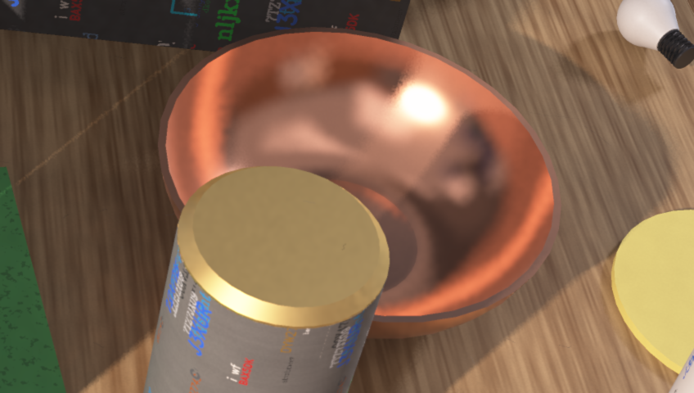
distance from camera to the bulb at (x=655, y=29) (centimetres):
80
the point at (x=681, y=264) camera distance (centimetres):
71
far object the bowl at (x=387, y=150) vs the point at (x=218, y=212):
bowl at (x=387, y=150)
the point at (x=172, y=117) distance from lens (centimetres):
65
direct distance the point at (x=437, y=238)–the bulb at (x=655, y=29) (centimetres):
18
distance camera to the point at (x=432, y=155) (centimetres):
71
